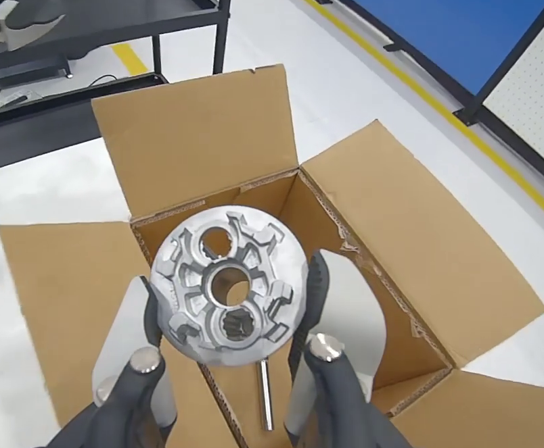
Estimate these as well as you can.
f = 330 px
Question: Could you estimate how much farther the thin metal rod seen at <264, 394> is from the camera than the surface at <49, 303>?
Answer: roughly 164 mm

Question: Give me the range from the camera to the surface at <36, 272>.
Answer: roughly 245 mm

Question: Is the distance from the camera to the surface at <11, 305> greater than the distance to the surface at <484, 73>? Yes or no?
Answer: no

Question: I need to know if the surface at <472, 9> is closer than 4000 mm to the camera. Yes or no?
Answer: yes

Question: The surface at <229, 86>: less than 610 mm from camera? Yes or no?
Answer: yes

Question: Find the distance between the thin metal rod seen at <264, 394> and the surface at <36, 272>.
Answer: roughly 299 mm

Question: From the camera's point of view, is the surface at <411, 261> more than 200 mm away? Yes or no?
Answer: yes

